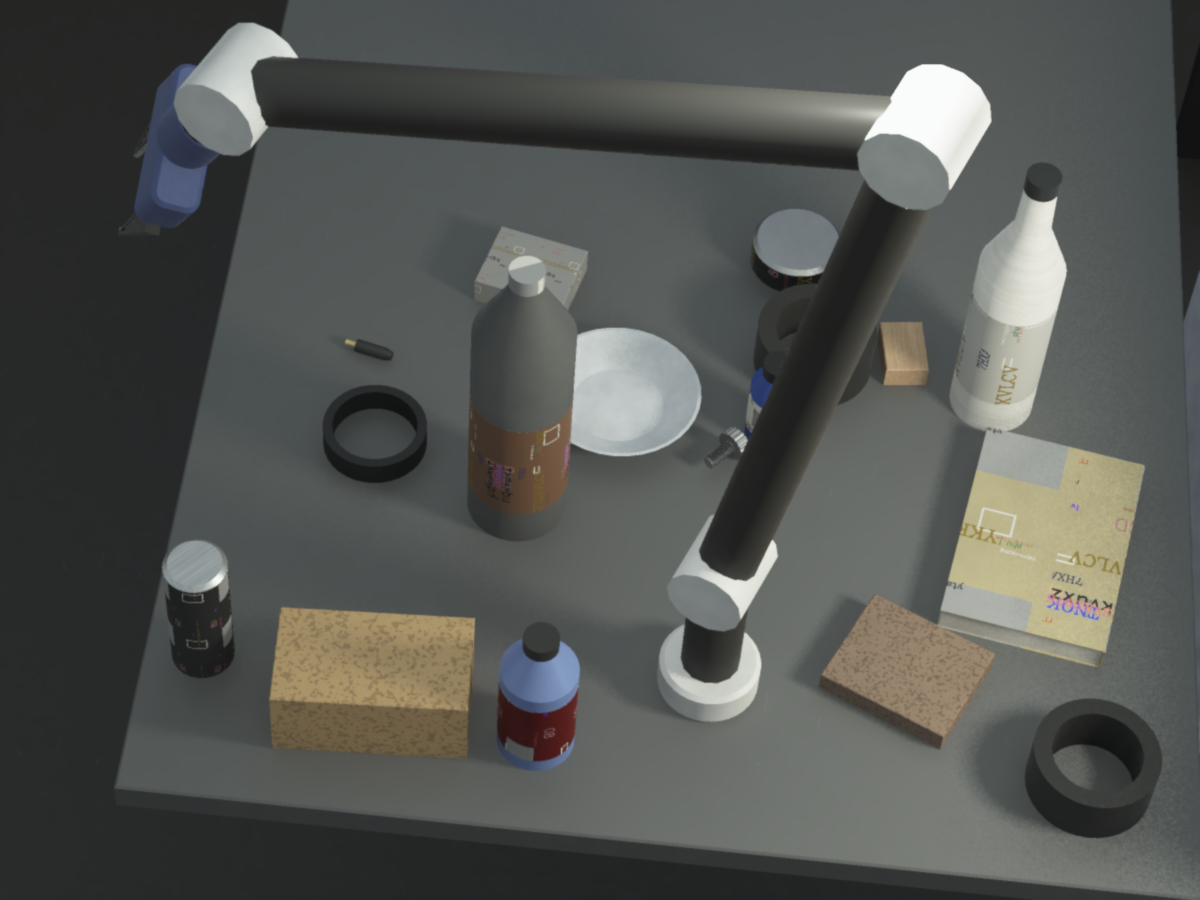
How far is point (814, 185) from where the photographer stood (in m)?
2.943

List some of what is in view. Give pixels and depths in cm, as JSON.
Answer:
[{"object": "block", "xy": [902, 353], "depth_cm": 278.7}]

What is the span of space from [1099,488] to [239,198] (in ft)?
5.368

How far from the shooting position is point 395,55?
119.03 inches

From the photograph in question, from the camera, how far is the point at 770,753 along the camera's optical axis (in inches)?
100.09

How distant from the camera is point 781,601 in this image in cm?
263.8

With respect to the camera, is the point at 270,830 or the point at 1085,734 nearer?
the point at 1085,734

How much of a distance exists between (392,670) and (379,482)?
260 mm

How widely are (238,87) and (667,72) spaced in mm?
952

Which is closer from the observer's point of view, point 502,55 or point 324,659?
point 324,659

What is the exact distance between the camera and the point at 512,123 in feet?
6.815

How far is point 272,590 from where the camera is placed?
2.619m

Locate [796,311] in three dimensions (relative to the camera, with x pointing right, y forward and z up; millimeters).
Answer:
(181, 2802, 128)

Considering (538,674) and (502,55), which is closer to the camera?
(538,674)

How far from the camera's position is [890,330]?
2804 millimetres

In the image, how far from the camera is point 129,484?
12.160 feet

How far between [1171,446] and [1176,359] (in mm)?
105

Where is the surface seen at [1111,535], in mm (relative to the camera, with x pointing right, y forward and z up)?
(449, 2668, -75)
